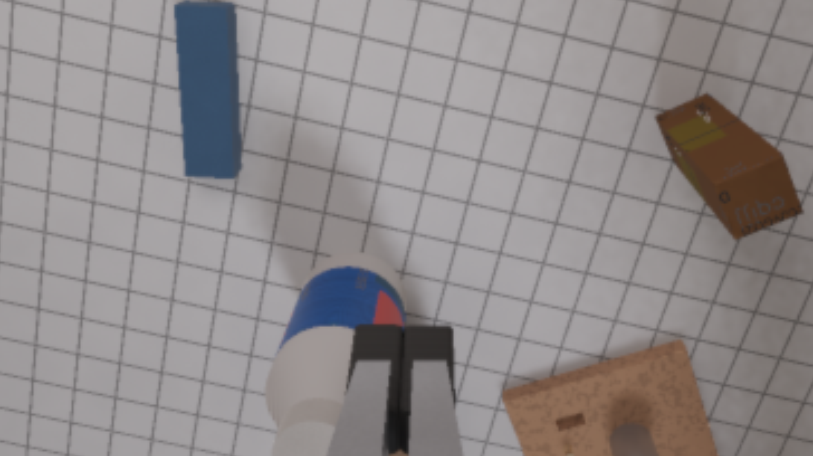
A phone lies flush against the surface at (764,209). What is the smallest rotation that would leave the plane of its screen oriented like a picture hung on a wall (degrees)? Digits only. 90
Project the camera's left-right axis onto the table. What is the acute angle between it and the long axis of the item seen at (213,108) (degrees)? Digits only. 88
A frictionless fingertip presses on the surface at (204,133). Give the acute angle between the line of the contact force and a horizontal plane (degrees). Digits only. 90
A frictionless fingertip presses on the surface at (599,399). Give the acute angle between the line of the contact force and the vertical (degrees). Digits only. 0
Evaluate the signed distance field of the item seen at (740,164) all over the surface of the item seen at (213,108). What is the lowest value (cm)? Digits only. 18.1
